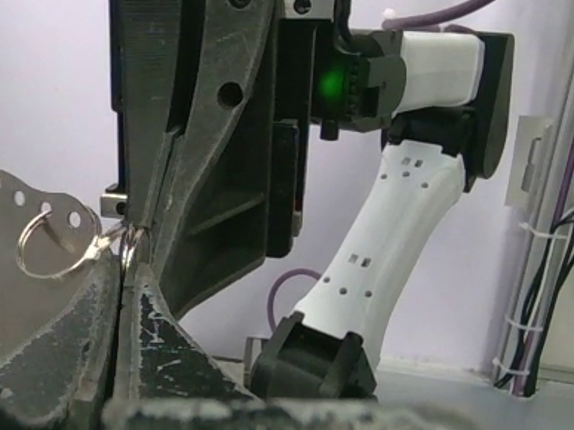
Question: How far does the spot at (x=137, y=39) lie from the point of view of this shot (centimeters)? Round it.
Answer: around 20 cm

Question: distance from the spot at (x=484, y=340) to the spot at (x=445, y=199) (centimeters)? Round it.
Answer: around 33 cm

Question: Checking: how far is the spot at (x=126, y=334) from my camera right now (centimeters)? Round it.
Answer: around 9 cm

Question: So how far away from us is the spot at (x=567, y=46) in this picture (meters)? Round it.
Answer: around 0.73 m

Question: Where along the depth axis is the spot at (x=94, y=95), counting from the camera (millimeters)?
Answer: around 716 mm

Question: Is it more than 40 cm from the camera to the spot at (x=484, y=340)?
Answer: yes

